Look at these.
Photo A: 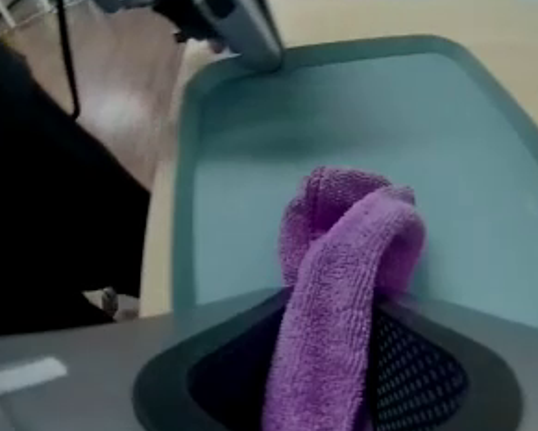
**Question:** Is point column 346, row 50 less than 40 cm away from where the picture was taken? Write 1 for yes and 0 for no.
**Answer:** 1

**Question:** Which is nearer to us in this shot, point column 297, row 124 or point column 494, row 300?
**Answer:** point column 494, row 300

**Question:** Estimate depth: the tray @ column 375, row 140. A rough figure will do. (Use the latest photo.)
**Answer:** about 16 cm

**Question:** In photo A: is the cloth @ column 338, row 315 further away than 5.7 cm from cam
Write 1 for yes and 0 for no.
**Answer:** 1

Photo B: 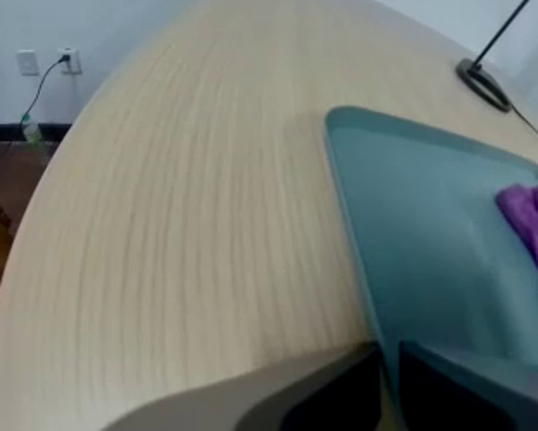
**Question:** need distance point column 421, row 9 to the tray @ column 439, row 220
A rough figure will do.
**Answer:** about 87 cm

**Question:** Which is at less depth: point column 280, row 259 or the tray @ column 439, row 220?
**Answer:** point column 280, row 259

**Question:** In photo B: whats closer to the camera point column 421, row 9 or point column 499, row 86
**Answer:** point column 499, row 86

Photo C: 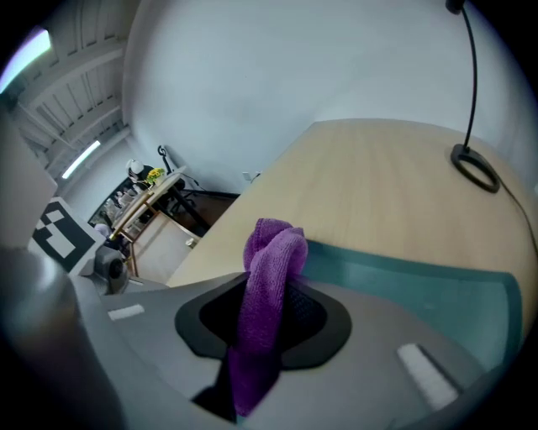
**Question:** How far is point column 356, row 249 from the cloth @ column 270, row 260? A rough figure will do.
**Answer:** about 10 cm

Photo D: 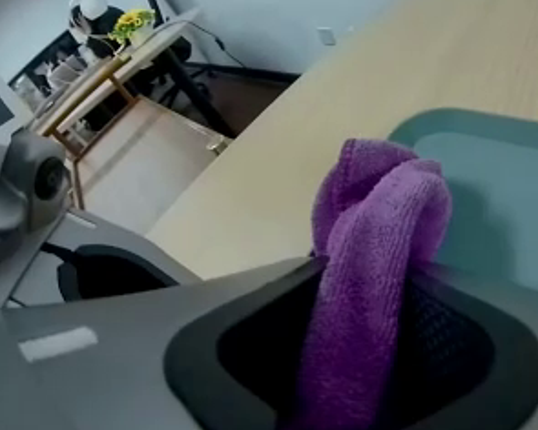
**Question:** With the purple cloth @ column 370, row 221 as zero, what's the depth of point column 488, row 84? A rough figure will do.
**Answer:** about 4 cm

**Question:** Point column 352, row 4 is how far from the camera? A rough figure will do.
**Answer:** about 82 cm

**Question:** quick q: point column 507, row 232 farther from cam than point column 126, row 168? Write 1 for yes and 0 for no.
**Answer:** 0

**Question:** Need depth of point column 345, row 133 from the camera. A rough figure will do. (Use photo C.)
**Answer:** about 34 cm

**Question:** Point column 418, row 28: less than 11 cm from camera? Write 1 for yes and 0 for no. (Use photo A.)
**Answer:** 0

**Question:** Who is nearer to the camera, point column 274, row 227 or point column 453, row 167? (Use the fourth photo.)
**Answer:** point column 453, row 167

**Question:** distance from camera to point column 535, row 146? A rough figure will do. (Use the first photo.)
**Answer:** about 13 cm

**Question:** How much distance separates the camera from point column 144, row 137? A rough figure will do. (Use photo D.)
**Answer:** about 60 cm

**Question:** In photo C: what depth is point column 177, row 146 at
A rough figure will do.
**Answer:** about 150 cm

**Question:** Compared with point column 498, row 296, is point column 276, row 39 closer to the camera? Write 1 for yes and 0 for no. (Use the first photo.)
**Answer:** 0

